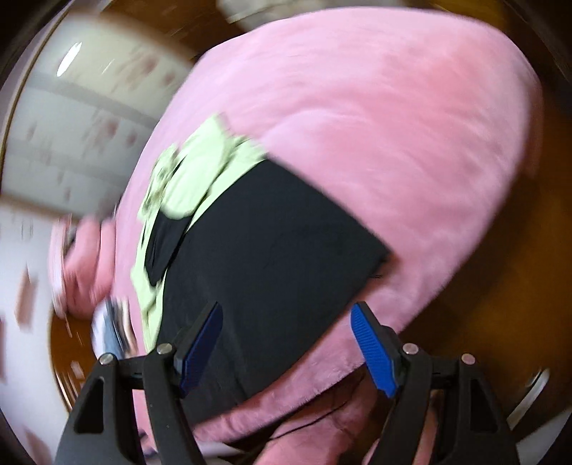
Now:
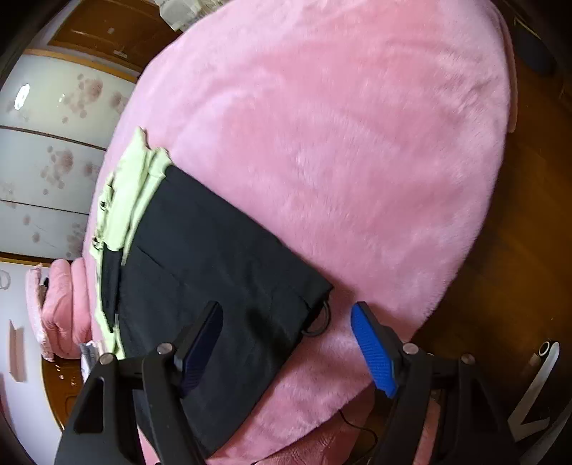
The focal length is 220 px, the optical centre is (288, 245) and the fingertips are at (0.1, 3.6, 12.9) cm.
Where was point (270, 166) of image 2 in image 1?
[358, 176]
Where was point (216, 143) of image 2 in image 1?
[314, 149]
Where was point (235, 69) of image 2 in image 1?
[327, 93]
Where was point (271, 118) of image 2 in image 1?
[359, 143]
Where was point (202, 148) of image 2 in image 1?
[301, 149]
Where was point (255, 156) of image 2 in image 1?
[347, 167]
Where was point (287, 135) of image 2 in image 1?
[371, 158]
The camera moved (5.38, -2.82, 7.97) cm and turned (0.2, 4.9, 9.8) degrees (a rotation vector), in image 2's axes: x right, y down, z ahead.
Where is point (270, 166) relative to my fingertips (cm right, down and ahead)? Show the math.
Match in image 1: (358, 176)
Lens distortion: too large to triangulate
Estimated depth ≈ 14.2 cm
Right of the camera ≈ -1.2 cm
Down from the camera ≈ -5.3 cm
From the fingertips = (right, down, depth) − fingertips = (-1.2, -5.3, 14.2) − (0.1, 3.6, 12.9) = (-1.3, -8.9, 1.3) cm
Between the fingers? no
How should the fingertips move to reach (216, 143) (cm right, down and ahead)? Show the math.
Match in image 1: (314, 149)
Lens distortion: too large to triangulate
Estimated depth ≈ 17.6 cm
Right of the camera ≈ -6.5 cm
Down from the camera ≈ -9.2 cm
From the fingertips = (right, down, depth) − fingertips = (-6.5, -9.2, 17.6) − (0.1, 3.6, 12.9) = (-6.6, -12.8, 4.7) cm
Between the fingers? no
